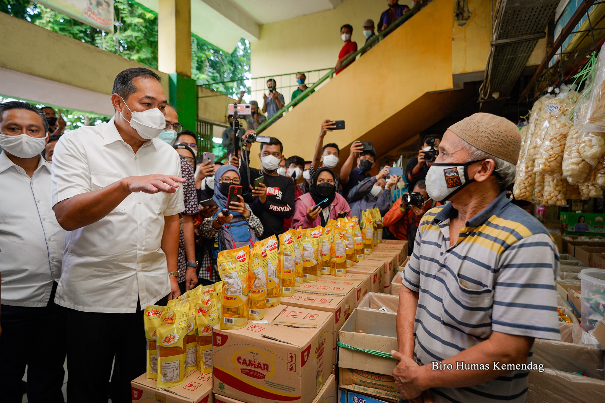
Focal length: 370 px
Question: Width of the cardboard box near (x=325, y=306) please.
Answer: 25 cm

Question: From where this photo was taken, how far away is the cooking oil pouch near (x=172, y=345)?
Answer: 110 cm

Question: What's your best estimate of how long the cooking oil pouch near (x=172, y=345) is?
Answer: 26 cm

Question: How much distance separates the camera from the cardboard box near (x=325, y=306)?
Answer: 131 cm

